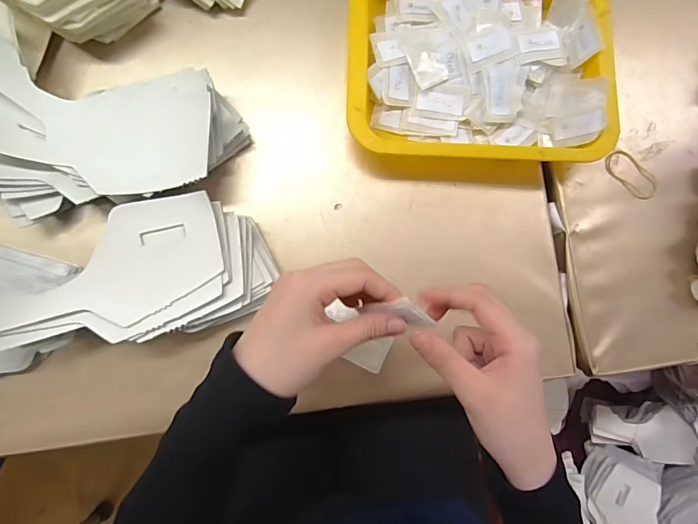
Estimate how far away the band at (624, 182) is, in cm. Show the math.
Edge pixels: (608, 154), (654, 196)
True size ~ 6.5 cm
Size in the image = sqrt((654 - 608)**2 + (196 - 154)**2) = 62 px
Focal length ~ 420 px
Depth = focal length * true size / size in the image = 420 * 6.5 / 62 = 44.0 cm
